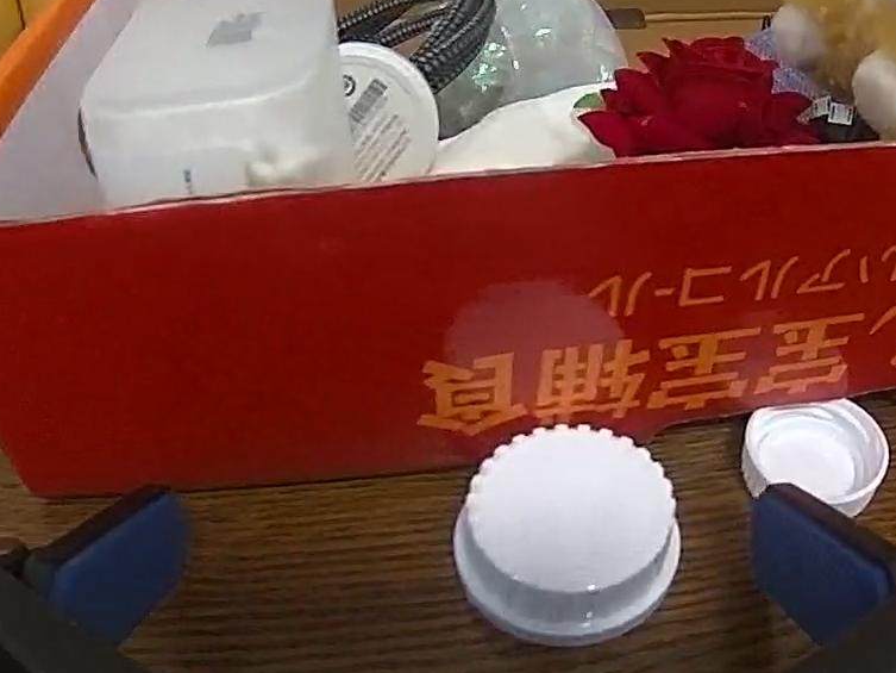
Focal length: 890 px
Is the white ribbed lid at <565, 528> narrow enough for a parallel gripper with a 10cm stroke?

Yes.

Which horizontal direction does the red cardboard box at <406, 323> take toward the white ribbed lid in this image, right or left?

Right.

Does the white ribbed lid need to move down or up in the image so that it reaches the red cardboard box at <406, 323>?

Up.

